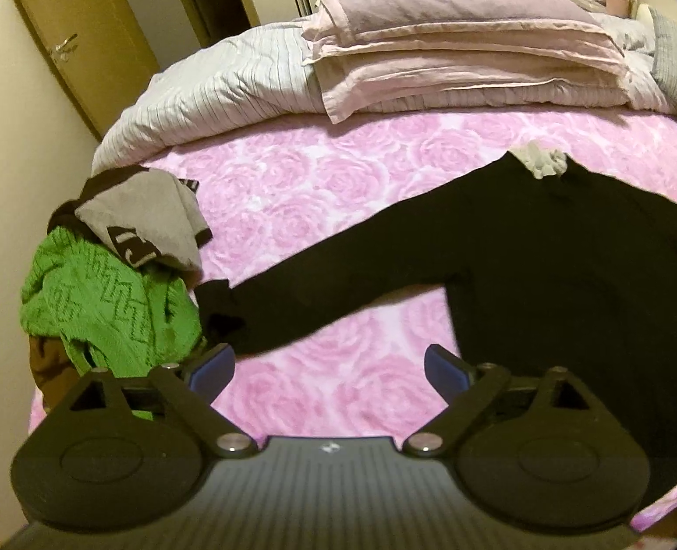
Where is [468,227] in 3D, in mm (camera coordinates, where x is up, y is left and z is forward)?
(61, -168, 401)

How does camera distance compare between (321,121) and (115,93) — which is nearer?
(321,121)

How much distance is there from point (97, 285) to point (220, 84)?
466mm

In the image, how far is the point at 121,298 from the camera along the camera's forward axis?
31.9 centimetres

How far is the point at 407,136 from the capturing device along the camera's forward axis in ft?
1.74

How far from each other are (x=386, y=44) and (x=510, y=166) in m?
0.31

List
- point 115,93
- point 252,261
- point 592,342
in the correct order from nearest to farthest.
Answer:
1. point 592,342
2. point 252,261
3. point 115,93

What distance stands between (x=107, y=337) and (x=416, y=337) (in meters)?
0.34

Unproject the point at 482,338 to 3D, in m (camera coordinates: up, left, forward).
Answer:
(-0.067, -0.152, 0.320)

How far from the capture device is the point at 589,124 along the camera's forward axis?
0.47m

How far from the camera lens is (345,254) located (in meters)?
0.42

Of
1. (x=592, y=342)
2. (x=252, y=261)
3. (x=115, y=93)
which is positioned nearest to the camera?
(x=592, y=342)

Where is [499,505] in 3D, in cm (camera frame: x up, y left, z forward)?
(-3.9, -2.8, 4.1)

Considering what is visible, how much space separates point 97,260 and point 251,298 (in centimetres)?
21.8

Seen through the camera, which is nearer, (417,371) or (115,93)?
(417,371)

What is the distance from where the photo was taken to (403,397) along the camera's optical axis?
30.6cm

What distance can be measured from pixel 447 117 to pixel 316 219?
0.33 metres

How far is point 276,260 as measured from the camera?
17.31 inches

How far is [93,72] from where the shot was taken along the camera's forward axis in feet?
3.60

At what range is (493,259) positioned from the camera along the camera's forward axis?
0.37 metres

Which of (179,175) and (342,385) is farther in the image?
(179,175)

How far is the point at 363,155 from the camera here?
1.730 feet

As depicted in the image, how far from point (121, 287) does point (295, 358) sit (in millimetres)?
225
